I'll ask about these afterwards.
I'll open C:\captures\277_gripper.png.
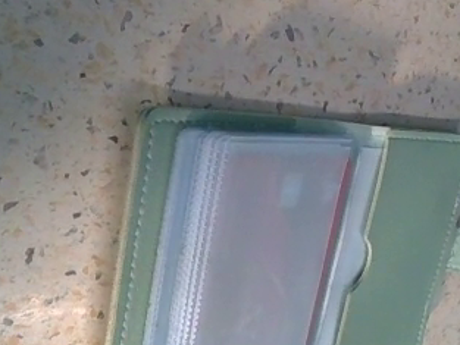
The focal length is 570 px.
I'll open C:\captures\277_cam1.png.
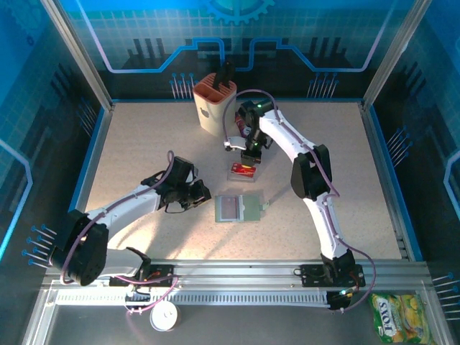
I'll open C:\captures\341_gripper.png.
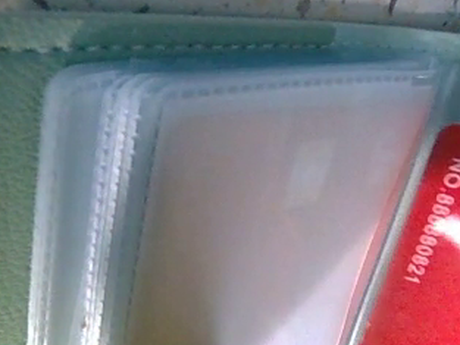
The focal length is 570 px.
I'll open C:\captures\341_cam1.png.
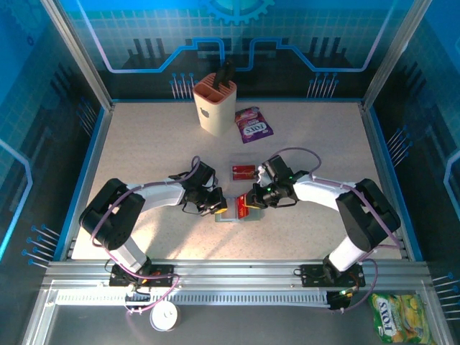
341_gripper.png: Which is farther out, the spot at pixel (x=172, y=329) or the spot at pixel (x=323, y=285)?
the spot at pixel (x=323, y=285)
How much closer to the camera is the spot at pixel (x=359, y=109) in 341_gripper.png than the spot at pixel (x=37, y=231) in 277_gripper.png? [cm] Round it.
5 cm
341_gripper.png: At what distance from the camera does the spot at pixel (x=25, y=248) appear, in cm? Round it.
6 cm
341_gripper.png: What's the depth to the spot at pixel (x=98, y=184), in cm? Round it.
6 cm
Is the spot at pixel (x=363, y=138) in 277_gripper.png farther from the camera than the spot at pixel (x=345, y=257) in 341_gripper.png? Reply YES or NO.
YES
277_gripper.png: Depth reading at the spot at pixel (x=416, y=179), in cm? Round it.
22 cm
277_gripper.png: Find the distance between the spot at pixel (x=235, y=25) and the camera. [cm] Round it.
16 cm
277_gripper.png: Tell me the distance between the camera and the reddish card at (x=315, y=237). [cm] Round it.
18 cm
